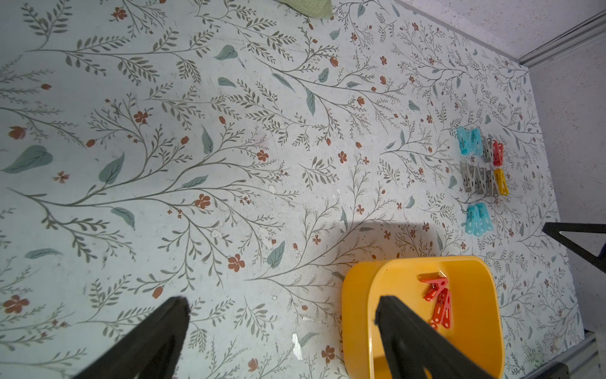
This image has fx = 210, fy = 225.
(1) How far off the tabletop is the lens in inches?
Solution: 10.4
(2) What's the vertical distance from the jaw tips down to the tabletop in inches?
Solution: 6.7
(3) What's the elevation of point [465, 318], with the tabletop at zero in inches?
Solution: 0.9
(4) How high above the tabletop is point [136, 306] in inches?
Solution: 0.0
